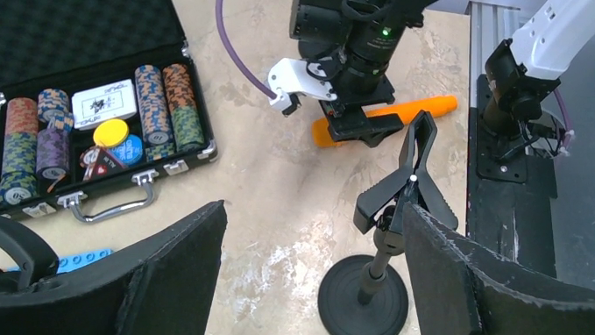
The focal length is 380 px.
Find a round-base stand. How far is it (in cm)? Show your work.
Position in the image: (364, 325)
Endpoints: (321, 282), (403, 324)
Span in the image = √((403 - 321)² + (324 - 282)²) = 92 px
Physical span ≈ 10.9 cm
Depth = focal length · physical span / span in the image = 380 · 10.9 / 92 = 45.0 cm
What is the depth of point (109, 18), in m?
0.566
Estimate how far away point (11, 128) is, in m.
0.539
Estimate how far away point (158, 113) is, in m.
0.556
